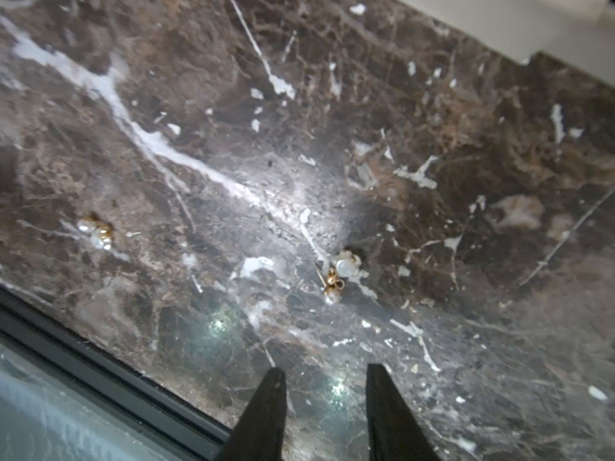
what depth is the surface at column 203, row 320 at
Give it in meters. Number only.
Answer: 0.158
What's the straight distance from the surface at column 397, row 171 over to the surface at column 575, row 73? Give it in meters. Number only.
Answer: 0.055
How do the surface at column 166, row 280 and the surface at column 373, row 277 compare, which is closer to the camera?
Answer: surface at column 373, row 277
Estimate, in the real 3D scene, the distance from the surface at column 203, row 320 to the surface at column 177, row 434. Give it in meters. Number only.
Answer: 0.106
